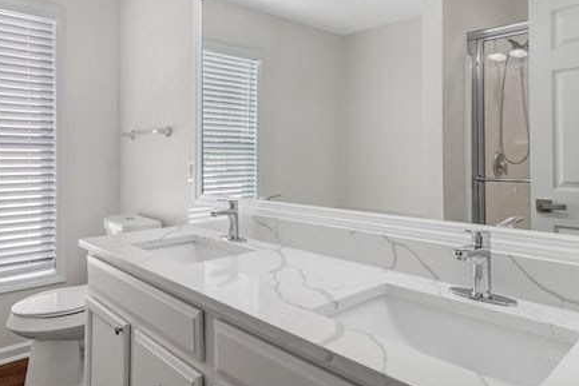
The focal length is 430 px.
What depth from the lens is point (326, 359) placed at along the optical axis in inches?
30.6

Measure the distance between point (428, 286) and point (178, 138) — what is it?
1.52m

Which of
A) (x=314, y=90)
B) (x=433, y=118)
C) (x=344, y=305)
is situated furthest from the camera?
(x=314, y=90)

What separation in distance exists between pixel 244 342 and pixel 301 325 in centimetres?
17

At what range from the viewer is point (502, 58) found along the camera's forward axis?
112 centimetres

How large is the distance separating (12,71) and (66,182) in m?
0.72

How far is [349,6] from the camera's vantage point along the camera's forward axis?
1.46 meters

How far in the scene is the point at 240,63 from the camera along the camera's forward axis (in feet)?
6.21

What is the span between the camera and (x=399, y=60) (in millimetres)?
1349

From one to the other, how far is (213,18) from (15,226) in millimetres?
1690

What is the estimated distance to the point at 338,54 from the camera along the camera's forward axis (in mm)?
1495

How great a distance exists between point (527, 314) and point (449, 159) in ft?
1.48

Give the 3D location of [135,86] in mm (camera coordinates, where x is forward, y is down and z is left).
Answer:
(2582, -679, 978)

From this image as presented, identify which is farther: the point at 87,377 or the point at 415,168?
the point at 87,377

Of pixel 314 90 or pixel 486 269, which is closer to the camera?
pixel 486 269

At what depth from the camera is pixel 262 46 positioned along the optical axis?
178cm

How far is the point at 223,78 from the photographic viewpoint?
1.97m

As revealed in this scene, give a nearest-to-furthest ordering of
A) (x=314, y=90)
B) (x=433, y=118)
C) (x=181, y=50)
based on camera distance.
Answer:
(x=433, y=118), (x=314, y=90), (x=181, y=50)

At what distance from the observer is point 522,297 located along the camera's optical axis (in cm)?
110

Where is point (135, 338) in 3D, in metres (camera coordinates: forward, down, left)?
(1.38, 0.48, 0.51)

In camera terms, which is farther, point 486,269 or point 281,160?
point 281,160

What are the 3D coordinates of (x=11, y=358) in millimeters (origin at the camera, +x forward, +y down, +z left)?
(2364, 959, 1611)

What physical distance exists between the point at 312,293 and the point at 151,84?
1.83 metres
